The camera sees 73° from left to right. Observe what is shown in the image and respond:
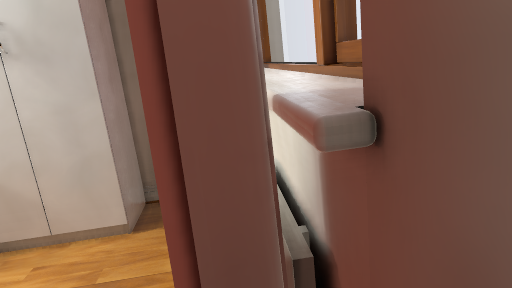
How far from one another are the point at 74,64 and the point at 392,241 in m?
1.969

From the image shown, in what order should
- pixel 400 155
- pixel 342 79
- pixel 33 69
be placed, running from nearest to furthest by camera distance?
pixel 400 155 < pixel 342 79 < pixel 33 69

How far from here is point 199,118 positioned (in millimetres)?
154

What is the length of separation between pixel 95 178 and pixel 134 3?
2108 millimetres

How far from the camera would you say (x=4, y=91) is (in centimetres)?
186.2

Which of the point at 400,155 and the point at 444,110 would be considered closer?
the point at 444,110

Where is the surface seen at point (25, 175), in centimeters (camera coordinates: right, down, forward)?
(-132.5, 18.1, 197.6)

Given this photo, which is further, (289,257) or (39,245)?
(39,245)

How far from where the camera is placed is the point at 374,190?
368 mm

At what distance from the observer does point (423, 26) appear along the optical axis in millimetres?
244

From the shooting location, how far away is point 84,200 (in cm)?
204.8

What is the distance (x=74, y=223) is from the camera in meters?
2.074

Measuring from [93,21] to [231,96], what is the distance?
2.163m

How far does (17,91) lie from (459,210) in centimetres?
220.1

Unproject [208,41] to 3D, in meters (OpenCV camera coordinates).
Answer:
(-0.021, -0.046, 0.154)

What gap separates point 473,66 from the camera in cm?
20.2

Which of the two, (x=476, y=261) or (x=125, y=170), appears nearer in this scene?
(x=476, y=261)

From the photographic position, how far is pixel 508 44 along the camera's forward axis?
17.6 cm

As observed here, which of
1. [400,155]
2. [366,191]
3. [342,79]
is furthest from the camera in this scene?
[342,79]

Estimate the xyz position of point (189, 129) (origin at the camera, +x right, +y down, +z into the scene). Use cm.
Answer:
(-2.9, -0.6, 15.0)

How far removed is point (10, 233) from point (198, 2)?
8.039 feet

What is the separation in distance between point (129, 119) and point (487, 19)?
250.9 cm

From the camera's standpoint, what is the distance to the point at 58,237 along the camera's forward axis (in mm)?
2117
